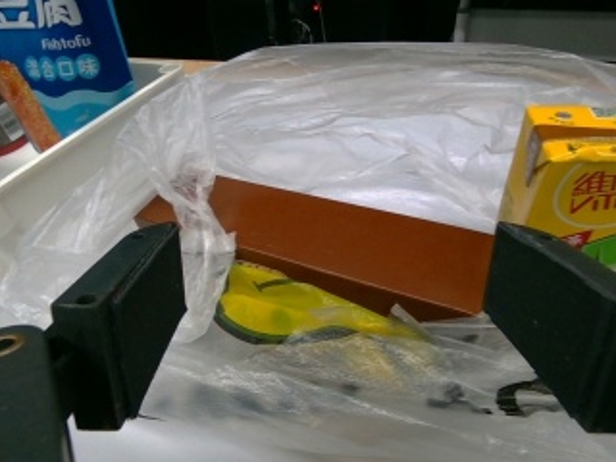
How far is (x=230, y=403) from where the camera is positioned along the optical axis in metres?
0.15

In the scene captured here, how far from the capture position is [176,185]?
0.21 m

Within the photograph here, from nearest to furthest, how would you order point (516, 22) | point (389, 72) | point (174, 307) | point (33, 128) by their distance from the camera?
point (174, 307)
point (389, 72)
point (33, 128)
point (516, 22)

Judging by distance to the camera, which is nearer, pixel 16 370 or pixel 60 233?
pixel 16 370

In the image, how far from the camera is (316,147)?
29.2 centimetres

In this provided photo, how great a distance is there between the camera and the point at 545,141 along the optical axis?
148mm

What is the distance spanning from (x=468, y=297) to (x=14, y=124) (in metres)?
0.45

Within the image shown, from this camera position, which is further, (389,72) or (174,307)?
(389,72)

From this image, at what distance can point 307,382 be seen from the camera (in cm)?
15.3

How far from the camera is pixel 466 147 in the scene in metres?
0.26

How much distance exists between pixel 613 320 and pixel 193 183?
0.601 ft

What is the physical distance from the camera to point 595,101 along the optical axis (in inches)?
7.50

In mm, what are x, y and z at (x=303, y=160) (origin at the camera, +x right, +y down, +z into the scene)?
(-4, -50, 299)

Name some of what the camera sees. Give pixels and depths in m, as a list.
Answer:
- plastic bag (353, 124): 0.279 m
- brown box (353, 239): 0.197 m
- yellow packet (295, 308): 0.180 m

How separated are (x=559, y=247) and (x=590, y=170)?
7.6cm

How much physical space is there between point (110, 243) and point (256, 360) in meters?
0.11

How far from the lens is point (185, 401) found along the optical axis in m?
0.15

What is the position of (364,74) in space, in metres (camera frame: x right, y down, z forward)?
(0.033, -0.092, 0.246)
